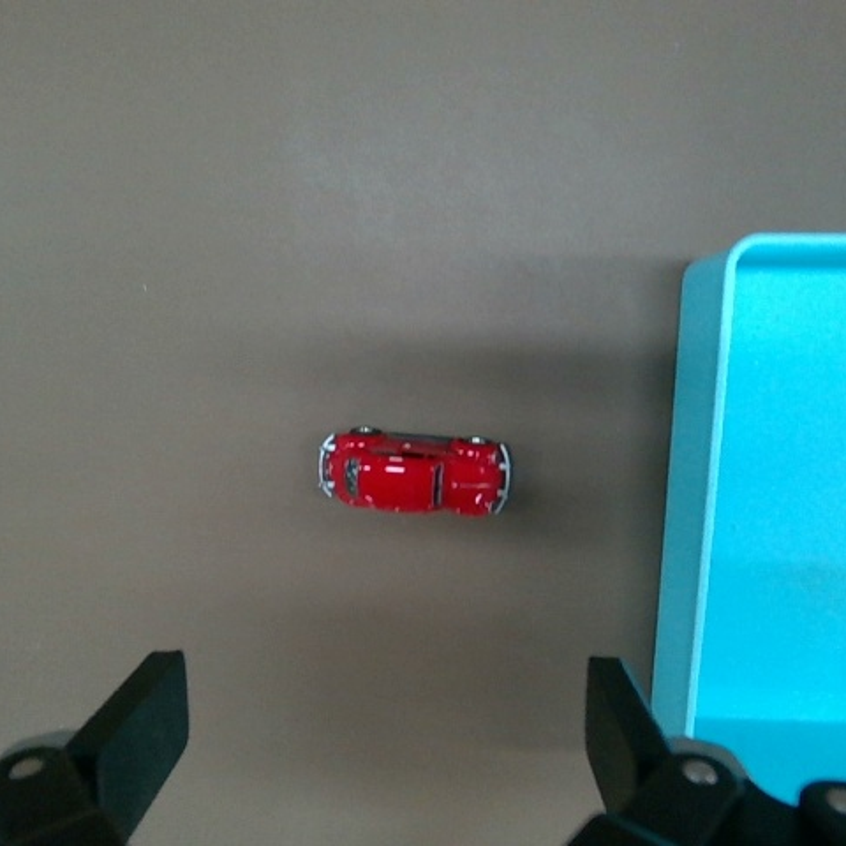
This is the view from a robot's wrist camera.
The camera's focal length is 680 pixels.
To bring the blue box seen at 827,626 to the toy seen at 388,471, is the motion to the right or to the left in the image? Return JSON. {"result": "left"}
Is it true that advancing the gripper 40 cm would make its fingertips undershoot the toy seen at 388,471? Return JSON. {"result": false}
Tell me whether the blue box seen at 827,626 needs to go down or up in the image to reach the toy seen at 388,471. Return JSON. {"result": "up"}
